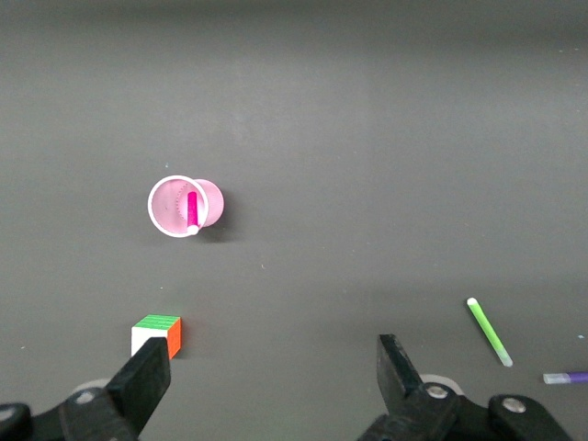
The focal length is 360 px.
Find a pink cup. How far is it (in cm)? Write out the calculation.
Position in the image: (168, 197)
Opposite edges: (148, 206), (223, 206)
Apparent span = 223 − 148 = 75 px
Actual span ≈ 12.1 cm
Distance = focal length × actual span / apparent span = 360 × 12.1 / 75 = 58.1 cm
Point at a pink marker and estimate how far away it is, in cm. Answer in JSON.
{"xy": [195, 220], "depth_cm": 52.5}
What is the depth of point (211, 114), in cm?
59.3
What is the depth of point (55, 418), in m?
0.10
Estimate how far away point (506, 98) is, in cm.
55.8
